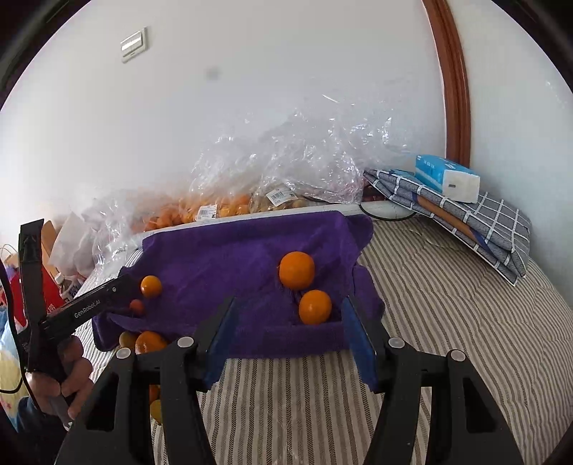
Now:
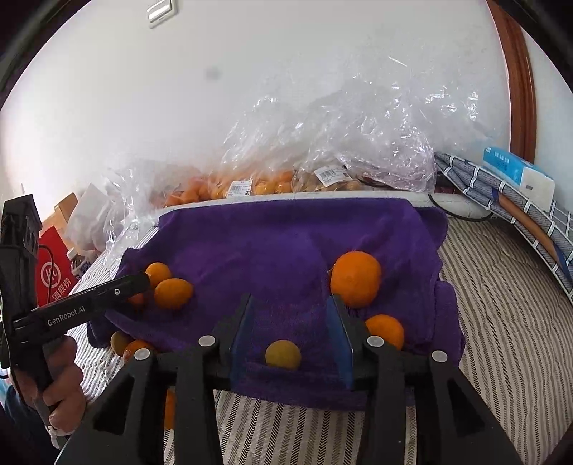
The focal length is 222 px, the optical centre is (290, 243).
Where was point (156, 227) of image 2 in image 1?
[139, 249]
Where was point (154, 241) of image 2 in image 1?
[140, 261]
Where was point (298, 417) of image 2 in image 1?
[268, 367]
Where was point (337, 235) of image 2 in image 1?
[285, 244]
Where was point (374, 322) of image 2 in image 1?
[308, 294]
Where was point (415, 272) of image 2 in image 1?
[342, 263]
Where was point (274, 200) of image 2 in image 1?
[236, 221]
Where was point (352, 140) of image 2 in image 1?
[296, 166]
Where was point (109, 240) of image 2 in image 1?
[99, 262]
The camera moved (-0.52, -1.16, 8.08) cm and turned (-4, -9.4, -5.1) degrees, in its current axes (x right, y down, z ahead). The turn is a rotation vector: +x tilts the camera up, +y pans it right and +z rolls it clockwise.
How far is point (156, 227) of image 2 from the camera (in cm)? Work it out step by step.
Same point in image 1: (139, 249)
Lens distortion: too large to triangulate
Depth ≈ 33.5 cm
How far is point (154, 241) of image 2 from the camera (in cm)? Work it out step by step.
Same point in image 1: (140, 261)
Lens distortion: too large to triangulate
Depth ≈ 26.3 cm
